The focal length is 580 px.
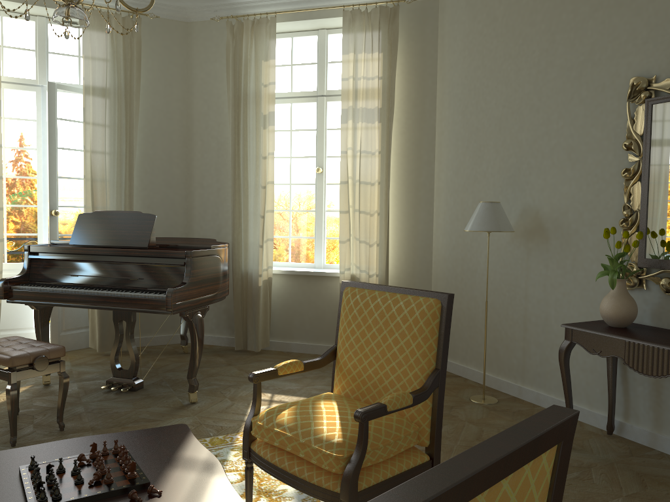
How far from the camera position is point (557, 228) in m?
4.28

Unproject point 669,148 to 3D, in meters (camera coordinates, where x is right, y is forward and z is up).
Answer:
(2.01, 3.48, 0.61)

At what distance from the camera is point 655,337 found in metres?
3.22

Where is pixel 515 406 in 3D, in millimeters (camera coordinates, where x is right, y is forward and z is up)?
(1371, 4413, -1182)

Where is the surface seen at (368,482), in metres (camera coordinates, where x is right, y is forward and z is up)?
(0.13, 2.23, -0.89)

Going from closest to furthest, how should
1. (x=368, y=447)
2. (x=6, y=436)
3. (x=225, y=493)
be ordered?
(x=225, y=493) < (x=368, y=447) < (x=6, y=436)

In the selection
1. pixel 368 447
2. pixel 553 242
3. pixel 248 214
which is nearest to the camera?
pixel 368 447

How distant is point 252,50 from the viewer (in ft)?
19.3

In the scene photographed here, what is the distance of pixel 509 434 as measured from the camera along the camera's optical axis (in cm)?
88

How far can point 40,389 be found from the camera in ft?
15.3

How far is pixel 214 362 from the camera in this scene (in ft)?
18.3

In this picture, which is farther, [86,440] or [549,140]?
[549,140]

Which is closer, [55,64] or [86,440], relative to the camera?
[86,440]

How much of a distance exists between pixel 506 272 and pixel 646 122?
62.8 inches

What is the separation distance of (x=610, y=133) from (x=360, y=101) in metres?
2.43

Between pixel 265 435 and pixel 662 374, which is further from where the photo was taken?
pixel 662 374

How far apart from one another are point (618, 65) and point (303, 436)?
3189 mm

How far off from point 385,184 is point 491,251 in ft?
4.13

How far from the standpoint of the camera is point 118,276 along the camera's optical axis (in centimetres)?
435

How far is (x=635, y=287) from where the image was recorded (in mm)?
3691

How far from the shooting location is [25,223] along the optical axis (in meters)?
5.92

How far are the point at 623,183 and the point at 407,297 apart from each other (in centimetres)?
202

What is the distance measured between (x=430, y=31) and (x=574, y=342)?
3346mm
